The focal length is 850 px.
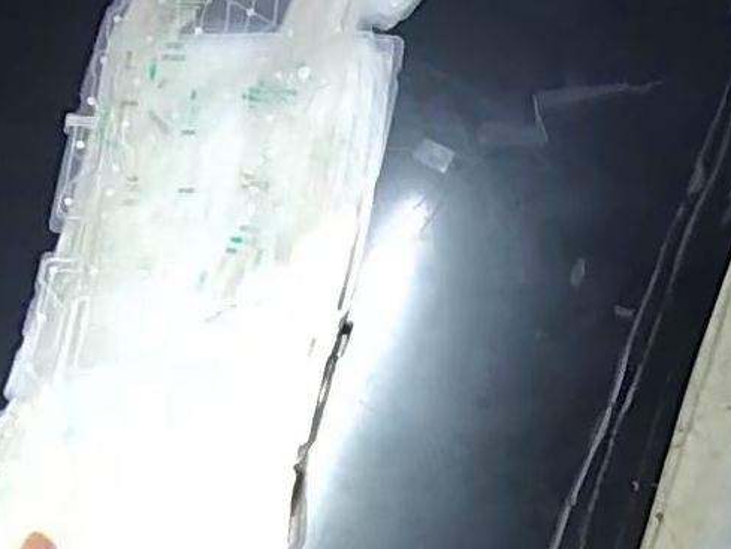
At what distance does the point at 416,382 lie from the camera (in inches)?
11.88

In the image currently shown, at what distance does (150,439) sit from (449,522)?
4.13 inches

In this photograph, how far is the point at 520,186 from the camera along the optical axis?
313 mm

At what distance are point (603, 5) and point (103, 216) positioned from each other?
209 millimetres

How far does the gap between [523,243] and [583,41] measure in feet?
0.286

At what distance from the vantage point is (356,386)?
12.02 inches

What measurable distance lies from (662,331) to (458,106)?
0.377ft

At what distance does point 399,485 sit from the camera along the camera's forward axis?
0.960ft

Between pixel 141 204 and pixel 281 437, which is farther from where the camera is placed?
pixel 141 204

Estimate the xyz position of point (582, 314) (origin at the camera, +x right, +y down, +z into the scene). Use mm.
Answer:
(78, 15, 297)

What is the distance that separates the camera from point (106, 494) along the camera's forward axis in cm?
29.4

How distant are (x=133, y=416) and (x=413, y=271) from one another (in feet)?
0.355

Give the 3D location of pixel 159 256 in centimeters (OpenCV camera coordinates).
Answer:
(-7.3, -0.7, 32.0)

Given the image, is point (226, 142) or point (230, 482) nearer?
point (230, 482)

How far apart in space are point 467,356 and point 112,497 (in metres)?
0.126

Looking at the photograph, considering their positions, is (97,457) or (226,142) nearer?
(97,457)

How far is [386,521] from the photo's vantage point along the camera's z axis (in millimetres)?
291

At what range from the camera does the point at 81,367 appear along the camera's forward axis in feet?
1.027

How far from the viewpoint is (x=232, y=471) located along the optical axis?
0.294m

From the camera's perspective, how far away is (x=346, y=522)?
29.2 centimetres

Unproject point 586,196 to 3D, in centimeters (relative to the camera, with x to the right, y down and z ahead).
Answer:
(8.3, -2.9, 30.8)
